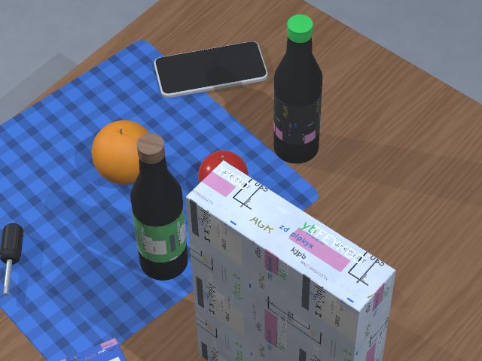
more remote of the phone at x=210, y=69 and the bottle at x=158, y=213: The phone.
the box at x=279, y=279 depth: 1.21 m.
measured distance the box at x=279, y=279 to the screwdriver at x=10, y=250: 0.46 m.
